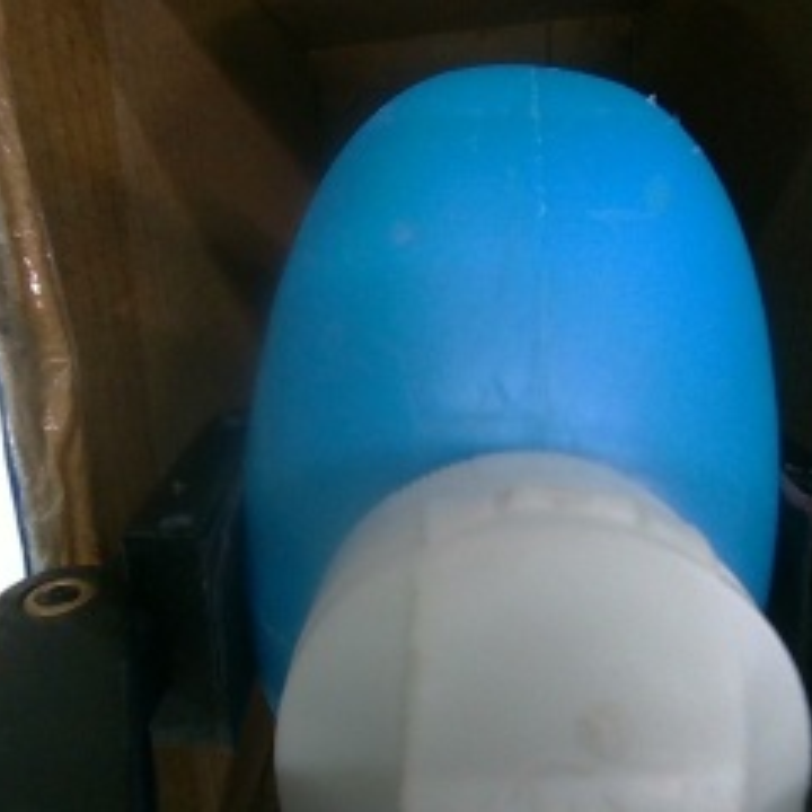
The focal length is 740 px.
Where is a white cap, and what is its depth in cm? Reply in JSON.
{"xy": [543, 668], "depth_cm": 5.4}
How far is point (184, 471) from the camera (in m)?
0.086
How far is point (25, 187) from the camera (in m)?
0.068
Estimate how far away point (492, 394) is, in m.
0.072
